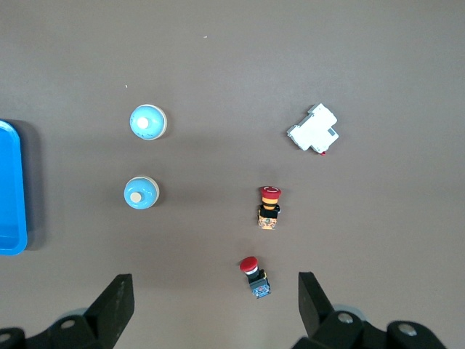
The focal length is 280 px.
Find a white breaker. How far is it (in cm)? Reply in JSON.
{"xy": [314, 129], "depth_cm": 48.8}
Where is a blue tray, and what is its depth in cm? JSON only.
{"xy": [11, 218], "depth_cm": 56.2}
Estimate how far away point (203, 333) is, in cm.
61.7
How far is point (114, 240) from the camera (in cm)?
57.3
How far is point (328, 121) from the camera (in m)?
0.486
